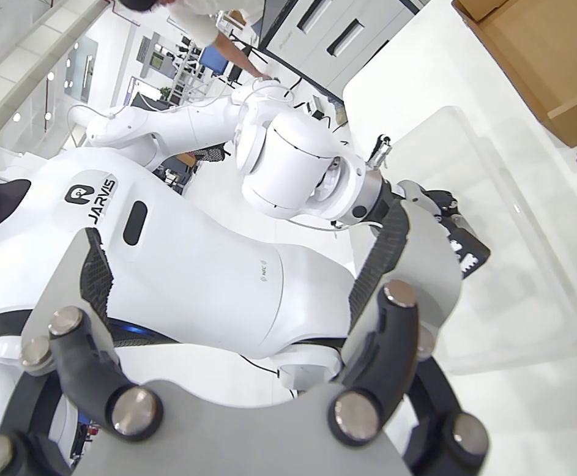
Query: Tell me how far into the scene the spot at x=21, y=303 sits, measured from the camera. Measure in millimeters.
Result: 295
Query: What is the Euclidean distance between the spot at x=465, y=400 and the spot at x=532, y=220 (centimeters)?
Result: 22.2
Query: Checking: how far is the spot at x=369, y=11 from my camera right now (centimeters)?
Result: 80.5
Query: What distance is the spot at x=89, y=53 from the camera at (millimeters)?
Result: 4476
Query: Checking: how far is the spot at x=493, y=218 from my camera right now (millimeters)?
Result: 399
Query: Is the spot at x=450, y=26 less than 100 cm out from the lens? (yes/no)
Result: yes
